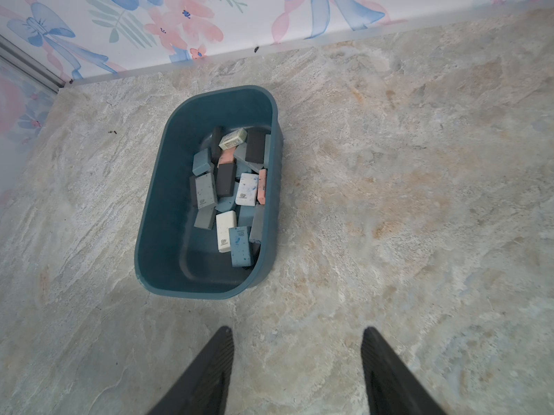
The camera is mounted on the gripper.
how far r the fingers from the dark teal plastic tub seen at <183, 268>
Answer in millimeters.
269mm
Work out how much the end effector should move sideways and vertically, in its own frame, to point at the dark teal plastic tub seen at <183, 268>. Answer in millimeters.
Left by 156mm and down by 121mm
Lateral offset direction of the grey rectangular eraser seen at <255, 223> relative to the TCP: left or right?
Left
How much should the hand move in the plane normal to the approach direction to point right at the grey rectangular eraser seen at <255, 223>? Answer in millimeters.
Left by 54mm and down by 52mm
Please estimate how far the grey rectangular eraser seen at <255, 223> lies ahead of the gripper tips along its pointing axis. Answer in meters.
0.177m
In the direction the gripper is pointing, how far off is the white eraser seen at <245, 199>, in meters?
0.210m
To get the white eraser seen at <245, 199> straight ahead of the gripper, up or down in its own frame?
Down
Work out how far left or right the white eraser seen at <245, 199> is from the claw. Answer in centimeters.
Left by 7.0cm
